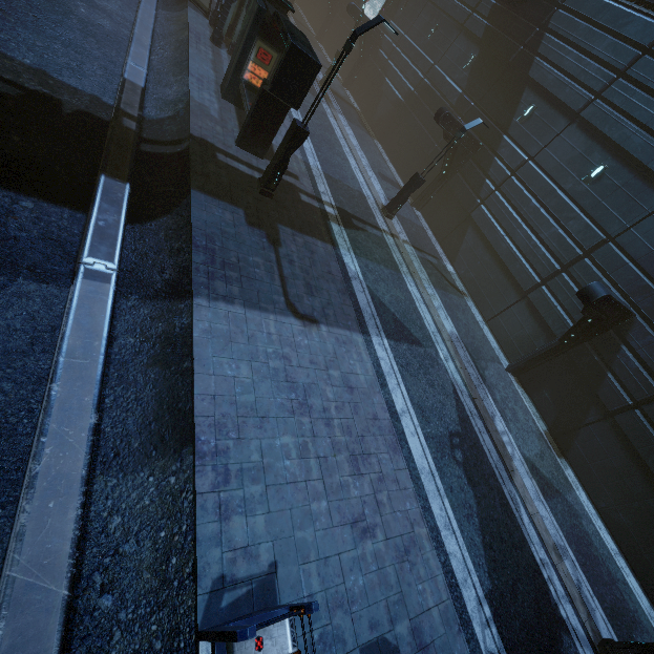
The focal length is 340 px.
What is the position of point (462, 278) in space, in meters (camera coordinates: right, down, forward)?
(7.62, -2.70, 18.88)

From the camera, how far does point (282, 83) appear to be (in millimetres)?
10425

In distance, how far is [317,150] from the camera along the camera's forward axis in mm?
17201

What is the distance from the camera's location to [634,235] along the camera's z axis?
43.3ft

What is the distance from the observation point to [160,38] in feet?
52.8

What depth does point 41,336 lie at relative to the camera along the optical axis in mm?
6111

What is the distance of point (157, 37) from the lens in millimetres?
16124

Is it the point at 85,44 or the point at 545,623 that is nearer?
the point at 545,623

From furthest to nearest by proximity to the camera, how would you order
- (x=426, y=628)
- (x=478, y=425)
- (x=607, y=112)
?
(x=607, y=112), (x=478, y=425), (x=426, y=628)

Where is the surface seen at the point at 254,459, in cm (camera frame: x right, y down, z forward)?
(-129, 236, 597)

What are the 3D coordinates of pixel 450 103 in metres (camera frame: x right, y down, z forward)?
(7.93, -14.29, 21.59)

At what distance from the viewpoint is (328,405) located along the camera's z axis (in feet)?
25.3

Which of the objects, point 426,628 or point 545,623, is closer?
point 426,628

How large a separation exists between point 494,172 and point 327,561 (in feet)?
64.9

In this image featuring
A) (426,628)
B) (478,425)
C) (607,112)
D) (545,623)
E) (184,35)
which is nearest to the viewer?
(426,628)

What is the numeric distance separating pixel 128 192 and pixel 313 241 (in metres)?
5.53

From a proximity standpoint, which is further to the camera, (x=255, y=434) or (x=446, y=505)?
(x=446, y=505)

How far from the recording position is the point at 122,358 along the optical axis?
6.61m

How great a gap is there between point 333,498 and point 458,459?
4688 millimetres

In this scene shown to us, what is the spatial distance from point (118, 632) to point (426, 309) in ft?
42.0

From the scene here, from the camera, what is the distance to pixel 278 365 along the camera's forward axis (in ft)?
24.7

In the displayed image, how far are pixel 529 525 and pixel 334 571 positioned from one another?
23.4 ft

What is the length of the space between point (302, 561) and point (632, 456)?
13.3m
